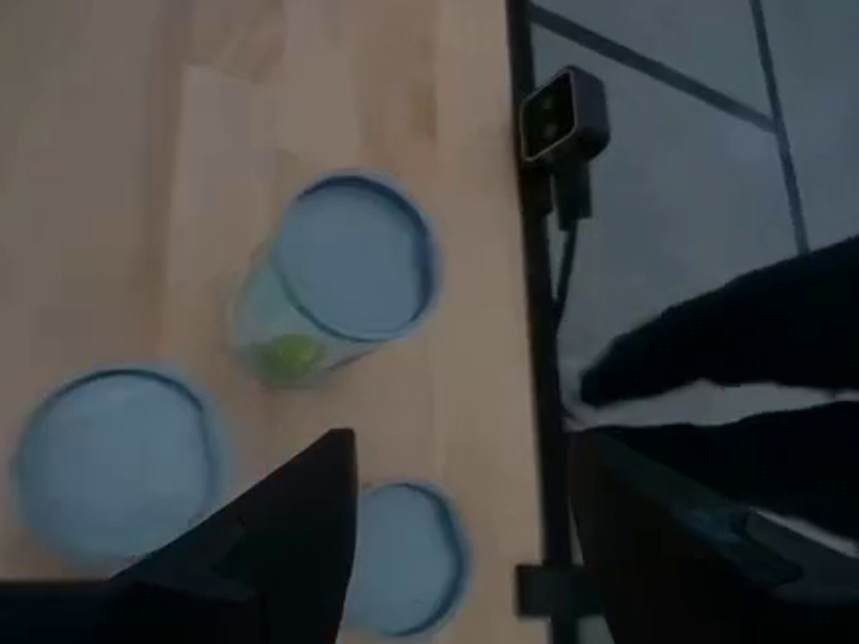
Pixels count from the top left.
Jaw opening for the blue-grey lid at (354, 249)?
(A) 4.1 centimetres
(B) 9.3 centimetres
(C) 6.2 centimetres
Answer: C
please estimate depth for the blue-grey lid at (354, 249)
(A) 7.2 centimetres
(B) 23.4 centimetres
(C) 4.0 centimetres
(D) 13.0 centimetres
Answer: B
